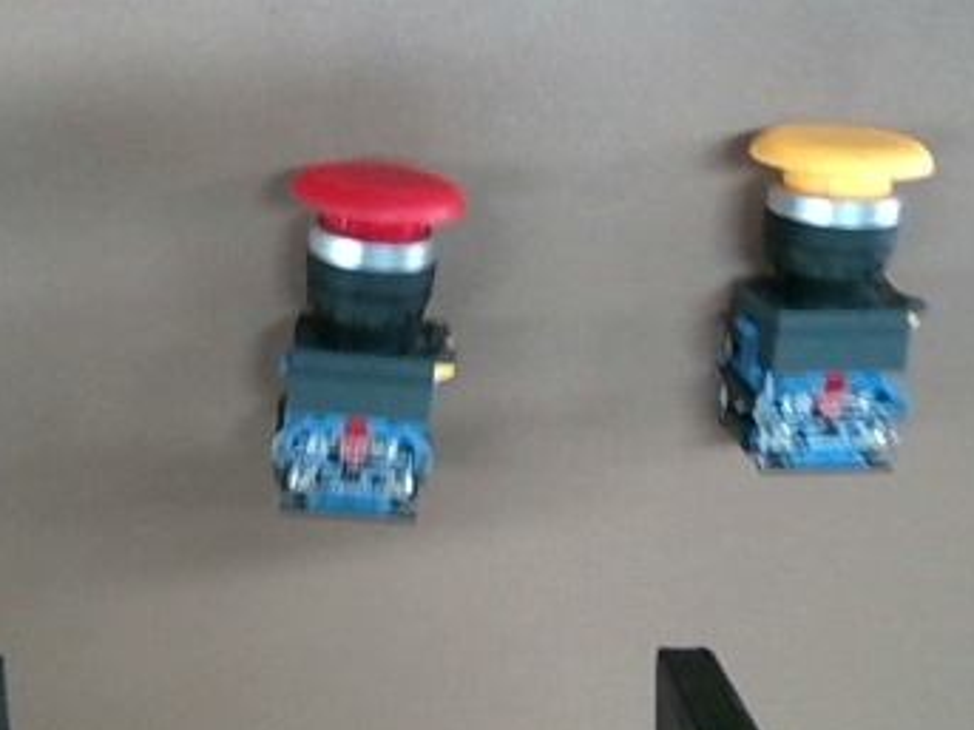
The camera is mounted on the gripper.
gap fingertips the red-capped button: 100 millimetres.
